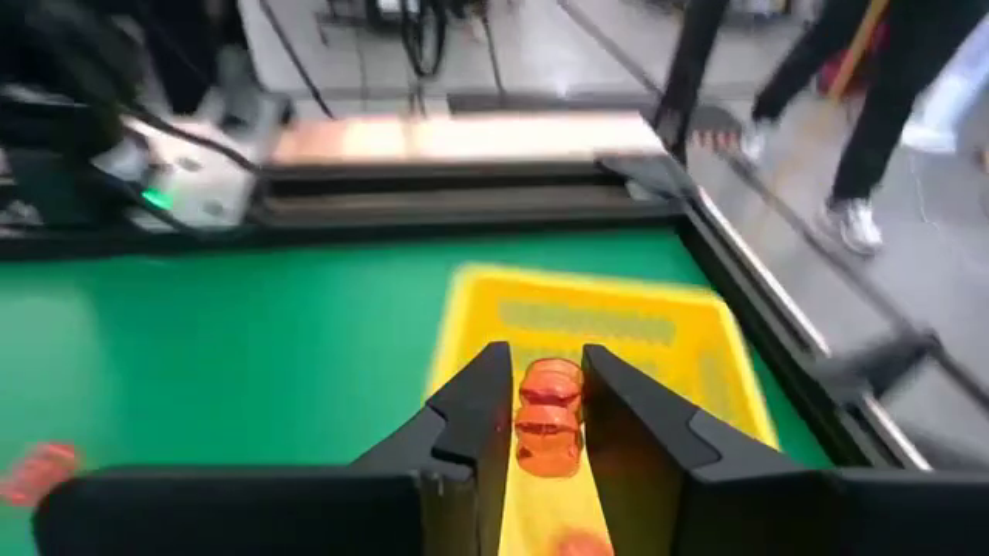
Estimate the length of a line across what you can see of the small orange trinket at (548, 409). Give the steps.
True size ≈ 2.2 cm
Opposite edges: (548, 359), (548, 478)
Size in pixels = 478 - 359 = 119 px
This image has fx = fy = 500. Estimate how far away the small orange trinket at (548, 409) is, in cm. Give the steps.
Distance from the camera = focal length × true size / size in pixels = 500 × 2.2 / 119 = 9.2 cm
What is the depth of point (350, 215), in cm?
31.7
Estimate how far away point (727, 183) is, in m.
1.841
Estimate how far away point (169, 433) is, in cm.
21.2
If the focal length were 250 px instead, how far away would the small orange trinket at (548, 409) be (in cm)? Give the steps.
Distance from the camera = focal length × true size / size in pixels = 250 × 2.2 / 119 = 4.6 cm
